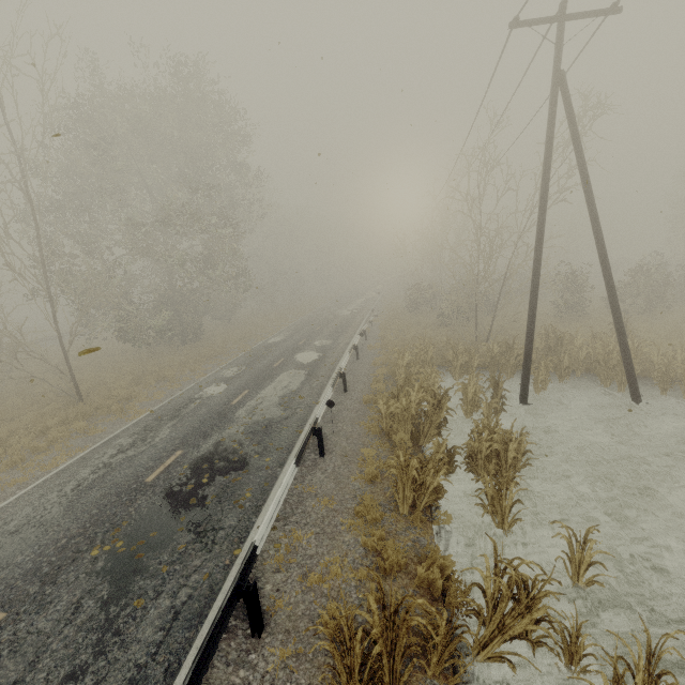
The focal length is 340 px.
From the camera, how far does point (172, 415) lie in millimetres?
13578

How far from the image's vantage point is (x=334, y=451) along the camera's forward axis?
1041cm

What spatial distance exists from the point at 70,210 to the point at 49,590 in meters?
20.5

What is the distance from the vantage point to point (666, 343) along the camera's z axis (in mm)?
16344

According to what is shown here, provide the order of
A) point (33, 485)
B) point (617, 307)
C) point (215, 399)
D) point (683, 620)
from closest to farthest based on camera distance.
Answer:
point (683, 620), point (33, 485), point (617, 307), point (215, 399)

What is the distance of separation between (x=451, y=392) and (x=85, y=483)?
13094 millimetres

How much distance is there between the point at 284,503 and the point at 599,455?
29.1 ft

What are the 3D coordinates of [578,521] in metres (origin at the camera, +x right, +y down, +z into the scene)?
(5.24, 3.98, 7.60)

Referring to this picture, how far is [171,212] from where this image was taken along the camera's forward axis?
66.1 feet

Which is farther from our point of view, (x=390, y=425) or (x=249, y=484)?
(x=390, y=425)

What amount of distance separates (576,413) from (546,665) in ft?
29.5

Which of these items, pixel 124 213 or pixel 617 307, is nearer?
pixel 617 307

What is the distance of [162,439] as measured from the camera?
11594 mm

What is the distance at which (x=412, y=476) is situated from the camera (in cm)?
724

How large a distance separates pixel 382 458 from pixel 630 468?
655 centimetres

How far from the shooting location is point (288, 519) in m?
7.73

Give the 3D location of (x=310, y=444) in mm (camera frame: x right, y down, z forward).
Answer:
(-997, 3229, 10820)

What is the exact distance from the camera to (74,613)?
569cm

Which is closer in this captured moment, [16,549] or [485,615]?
[485,615]

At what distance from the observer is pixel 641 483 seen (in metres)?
8.54

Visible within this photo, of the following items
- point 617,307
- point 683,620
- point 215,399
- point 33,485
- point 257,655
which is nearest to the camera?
point 257,655

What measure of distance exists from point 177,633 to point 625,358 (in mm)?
14565

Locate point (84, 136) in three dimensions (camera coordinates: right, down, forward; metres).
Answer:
(-15.08, -12.02, 19.98)
